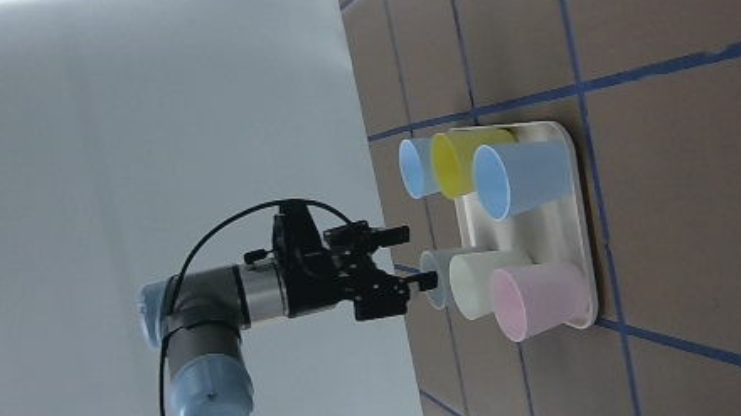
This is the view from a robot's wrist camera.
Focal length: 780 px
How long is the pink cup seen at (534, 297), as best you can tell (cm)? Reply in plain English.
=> About 10.0 centimeters, I think.
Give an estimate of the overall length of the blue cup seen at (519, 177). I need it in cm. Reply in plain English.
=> It's about 9.8 centimeters long.
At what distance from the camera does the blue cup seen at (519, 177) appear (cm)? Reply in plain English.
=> Looks like 75.3 centimeters.
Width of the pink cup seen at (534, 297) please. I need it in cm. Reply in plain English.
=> I'd put it at 6.6 centimeters.
